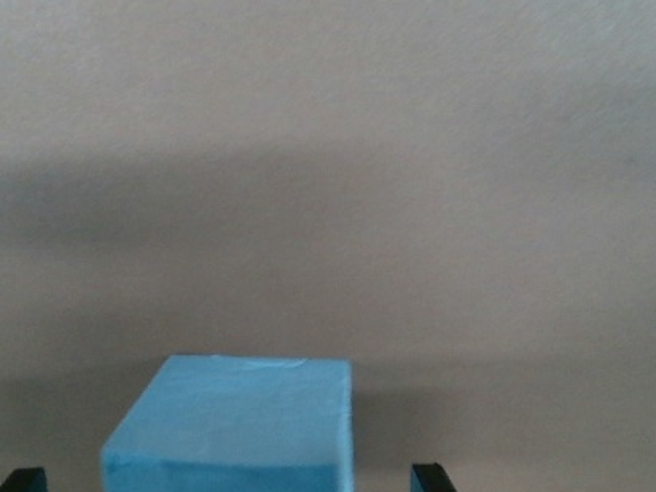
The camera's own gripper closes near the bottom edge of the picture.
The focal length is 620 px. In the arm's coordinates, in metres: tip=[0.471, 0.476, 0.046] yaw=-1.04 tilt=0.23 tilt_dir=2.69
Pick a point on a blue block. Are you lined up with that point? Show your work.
Blue block: at (230, 491)
Where the gripper would land: (230, 479)
Gap right in the picture ~ 0.005 m
Gap up in the picture ~ 0.011 m
Picture right, in the arm's axes = (cos(yaw), sin(yaw)) = (cos(-1.04), sin(-1.04)) = (0.506, -0.862)
Picture up, in the arm's axes = (-sin(yaw), cos(yaw)) = (0.862, 0.506)
Move = gap right * picture right + gap up * picture up = 0.005 * (0.506, -0.862) + 0.011 * (0.862, 0.506) = (0.012, 0.001) m
Goal = tip + move = (0.471, 0.476) + (0.012, 0.001) = (0.483, 0.477) m
Length of the move = sqrt(0.012**2 + 0.001**2) = 0.012 m
Lined up (within 0.02 m)? 0.012 < 0.02, so yes
